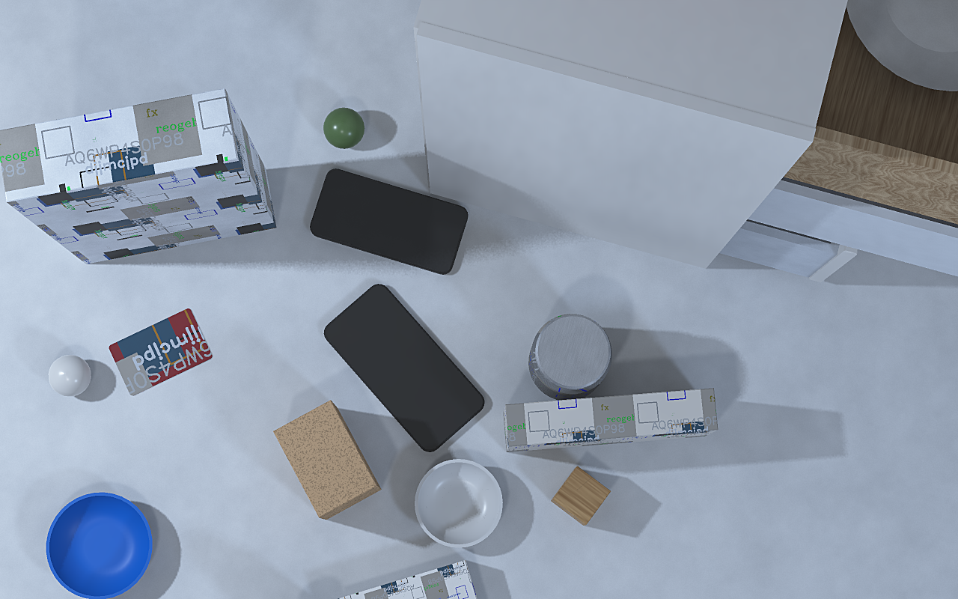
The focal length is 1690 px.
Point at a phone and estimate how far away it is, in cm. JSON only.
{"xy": [389, 221], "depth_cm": 162.9}
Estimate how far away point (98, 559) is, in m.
1.582
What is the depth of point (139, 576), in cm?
155.8
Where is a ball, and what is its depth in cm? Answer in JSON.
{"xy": [343, 128], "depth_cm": 161.1}
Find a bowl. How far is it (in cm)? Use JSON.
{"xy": [99, 546], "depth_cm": 158.4}
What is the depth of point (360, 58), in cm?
166.2
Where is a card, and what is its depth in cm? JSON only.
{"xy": [160, 352], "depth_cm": 161.5}
